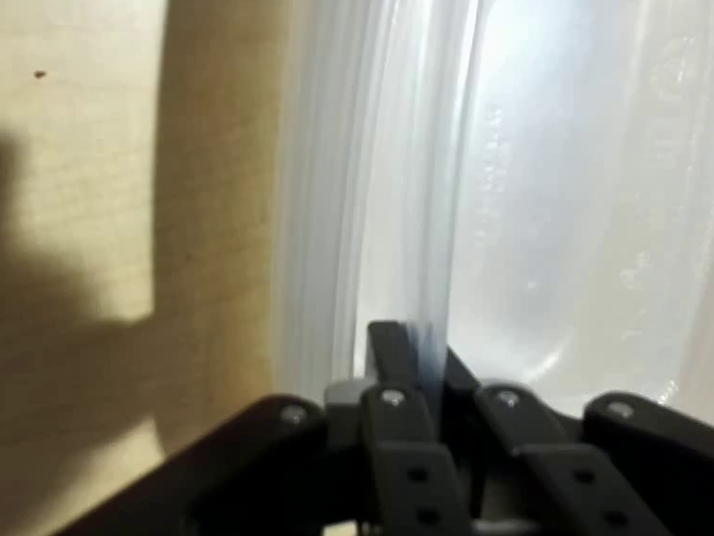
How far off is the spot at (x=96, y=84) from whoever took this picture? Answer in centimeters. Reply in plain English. The z-distance from the camera to the spot at (x=96, y=84) is 19.3 centimeters.
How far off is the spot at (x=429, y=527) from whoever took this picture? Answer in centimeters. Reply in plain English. The z-distance from the camera to the spot at (x=429, y=527) is 8.7 centimeters.
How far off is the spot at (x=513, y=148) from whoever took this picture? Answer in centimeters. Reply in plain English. The z-distance from the camera to the spot at (x=513, y=148) is 23.2 centimeters.
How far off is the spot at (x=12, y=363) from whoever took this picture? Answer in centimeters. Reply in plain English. The z-distance from the camera to the spot at (x=12, y=363) is 20.4 centimeters.
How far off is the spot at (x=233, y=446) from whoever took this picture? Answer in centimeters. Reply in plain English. The z-distance from the camera to the spot at (x=233, y=446) is 10.9 centimeters.
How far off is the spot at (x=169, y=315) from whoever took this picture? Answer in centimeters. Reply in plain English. The z-distance from the camera to the spot at (x=169, y=315) is 22.2 centimeters.
